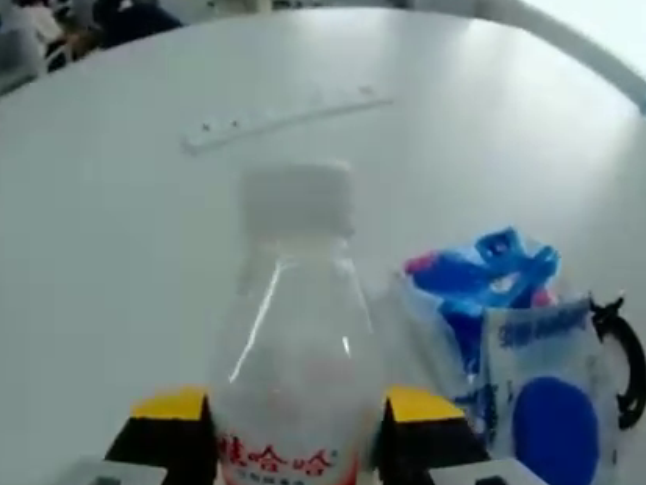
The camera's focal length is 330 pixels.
Of the surface at 543,373 and the surface at 61,224, the lower depth value goes to the surface at 543,373.
The distance separating the surface at 157,122 and the surface at 574,280 is roughly 496 mm.
From the surface at 61,224 to the surface at 111,211 it is 58 mm.
The distance from the surface at 434,185 to the surface at 543,373 is 201 mm.
The surface at 157,122 has a depth from the camera of 357 mm.
The surface at 434,185 has a depth from the camera of 312 mm.
Looking through the camera, the surface at 362,395 is about 81 mm away.
